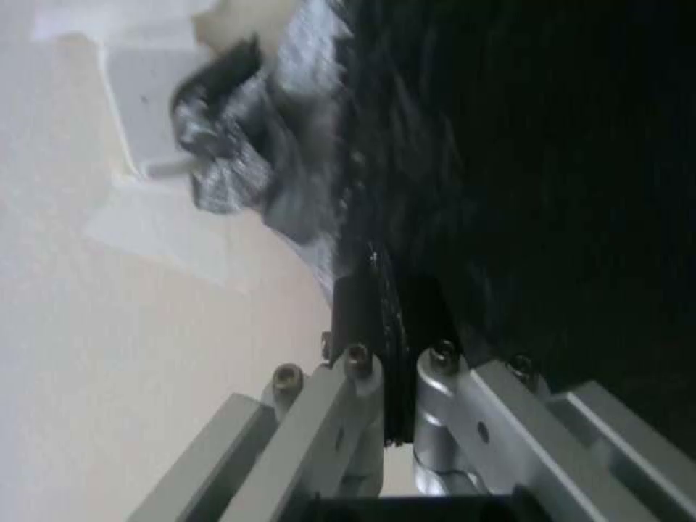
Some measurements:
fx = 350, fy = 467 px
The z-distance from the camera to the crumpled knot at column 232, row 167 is 14.8 cm.
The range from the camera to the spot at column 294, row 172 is 14.2 cm.
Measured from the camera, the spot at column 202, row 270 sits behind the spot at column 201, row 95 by 8.2 cm.
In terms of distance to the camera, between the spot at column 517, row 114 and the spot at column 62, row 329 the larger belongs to the spot at column 62, row 329.
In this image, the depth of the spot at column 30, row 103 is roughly 18.4 cm.
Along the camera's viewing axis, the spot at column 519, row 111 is 14.8 cm out.
